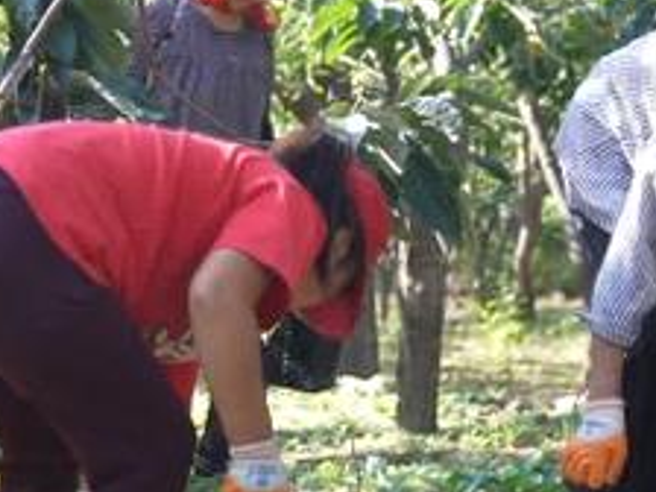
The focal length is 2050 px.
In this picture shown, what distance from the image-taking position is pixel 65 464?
335cm

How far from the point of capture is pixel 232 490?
309 cm

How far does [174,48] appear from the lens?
14.6ft

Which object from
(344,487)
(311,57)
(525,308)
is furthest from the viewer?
(525,308)

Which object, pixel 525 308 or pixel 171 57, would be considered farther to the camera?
pixel 525 308

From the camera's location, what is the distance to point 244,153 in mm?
3025

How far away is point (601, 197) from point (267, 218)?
1.11m

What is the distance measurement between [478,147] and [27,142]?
2.92 meters

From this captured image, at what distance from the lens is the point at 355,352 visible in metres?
9.17

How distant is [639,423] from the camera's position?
3.86 metres

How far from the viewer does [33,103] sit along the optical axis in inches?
155

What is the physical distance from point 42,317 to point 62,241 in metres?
0.12

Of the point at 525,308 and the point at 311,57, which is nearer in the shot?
the point at 311,57

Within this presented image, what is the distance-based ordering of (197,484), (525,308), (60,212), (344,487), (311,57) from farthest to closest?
1. (525,308)
2. (311,57)
3. (344,487)
4. (197,484)
5. (60,212)

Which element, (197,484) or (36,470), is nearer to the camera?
(36,470)

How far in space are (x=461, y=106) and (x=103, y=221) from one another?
1.14 m

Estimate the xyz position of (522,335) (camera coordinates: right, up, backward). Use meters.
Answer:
(1.24, -0.57, -13.04)

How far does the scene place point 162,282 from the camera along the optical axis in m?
3.08

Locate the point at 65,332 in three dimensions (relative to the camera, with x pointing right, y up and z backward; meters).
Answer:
(-0.37, -0.12, -2.94)

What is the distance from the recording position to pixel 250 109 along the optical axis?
4508 millimetres

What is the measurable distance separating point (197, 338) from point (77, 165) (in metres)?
0.32

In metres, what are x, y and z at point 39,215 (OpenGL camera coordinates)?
(-0.42, 0.04, -2.96)

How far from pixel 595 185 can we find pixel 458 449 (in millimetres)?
2969
